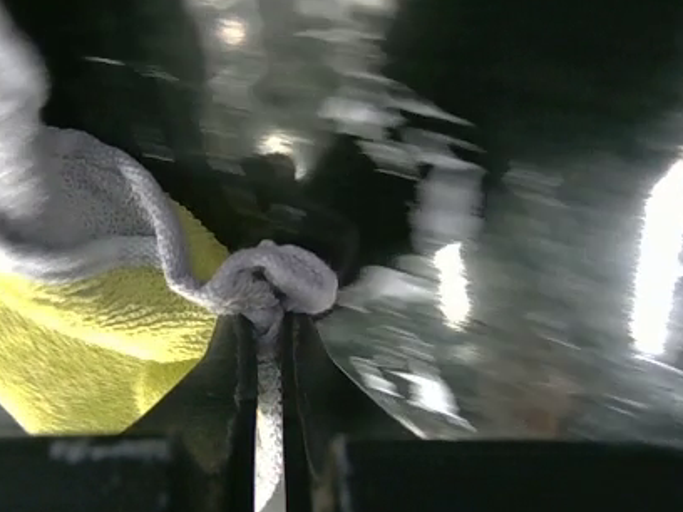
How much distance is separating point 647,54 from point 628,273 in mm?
39

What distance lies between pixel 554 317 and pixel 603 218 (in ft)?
0.087

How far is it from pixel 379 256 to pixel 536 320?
30 mm

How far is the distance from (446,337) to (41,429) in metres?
0.118

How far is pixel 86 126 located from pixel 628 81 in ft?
0.311

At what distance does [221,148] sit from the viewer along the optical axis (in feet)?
0.377

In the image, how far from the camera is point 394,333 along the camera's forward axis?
0.465 ft

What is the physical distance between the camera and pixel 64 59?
0.365 feet

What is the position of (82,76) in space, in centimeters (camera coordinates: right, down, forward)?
(-4.7, -3.2, 11.3)

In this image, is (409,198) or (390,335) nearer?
(409,198)

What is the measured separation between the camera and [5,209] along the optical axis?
0.360 ft

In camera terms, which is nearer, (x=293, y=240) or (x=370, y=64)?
(x=370, y=64)

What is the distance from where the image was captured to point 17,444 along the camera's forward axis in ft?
0.109

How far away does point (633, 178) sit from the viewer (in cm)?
9.1

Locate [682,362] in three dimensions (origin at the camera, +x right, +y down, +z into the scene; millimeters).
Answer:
(57, 18, 116)

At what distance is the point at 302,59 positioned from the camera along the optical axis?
9.4 cm

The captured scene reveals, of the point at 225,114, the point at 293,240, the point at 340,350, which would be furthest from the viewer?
the point at 340,350

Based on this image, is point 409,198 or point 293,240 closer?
point 409,198

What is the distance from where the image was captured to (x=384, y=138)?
3.94 inches

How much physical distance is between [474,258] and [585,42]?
0.044 m

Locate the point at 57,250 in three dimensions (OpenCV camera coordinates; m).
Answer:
(-0.052, -0.001, 0.116)

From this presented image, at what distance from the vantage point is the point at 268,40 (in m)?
0.093

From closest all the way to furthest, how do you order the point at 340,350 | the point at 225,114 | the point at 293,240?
the point at 225,114 → the point at 293,240 → the point at 340,350
